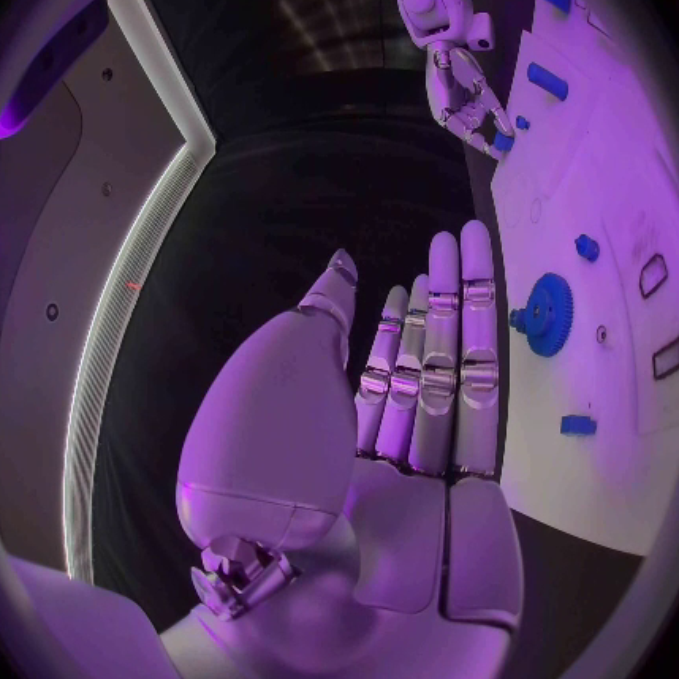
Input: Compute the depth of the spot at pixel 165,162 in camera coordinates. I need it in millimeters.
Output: Looks like 845 mm.
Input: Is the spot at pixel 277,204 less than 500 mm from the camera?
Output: no
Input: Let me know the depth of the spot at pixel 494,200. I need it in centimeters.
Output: Depth: 28.7 cm.
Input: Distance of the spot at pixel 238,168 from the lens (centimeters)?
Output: Maybe 96.7 cm.
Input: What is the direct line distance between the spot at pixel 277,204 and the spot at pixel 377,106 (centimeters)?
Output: About 71.3 cm, straight-line.
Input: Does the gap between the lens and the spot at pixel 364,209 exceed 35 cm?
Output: yes
